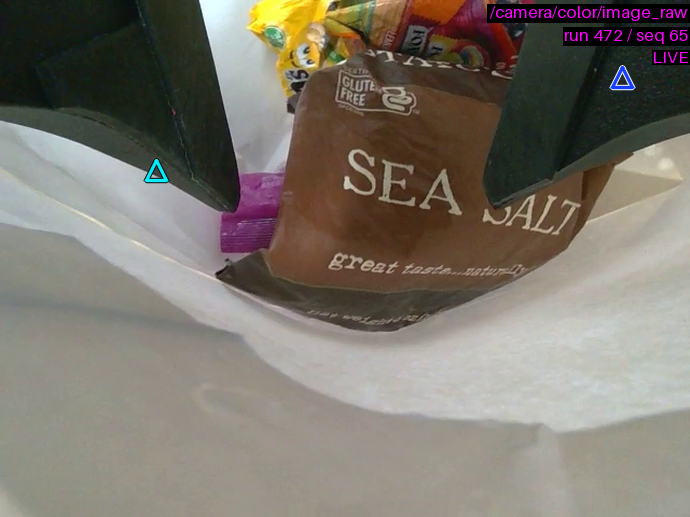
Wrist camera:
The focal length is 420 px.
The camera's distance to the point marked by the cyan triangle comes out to 0.103 meters.
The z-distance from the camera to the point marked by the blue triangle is 0.075 meters.
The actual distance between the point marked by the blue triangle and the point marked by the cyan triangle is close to 0.100 meters.
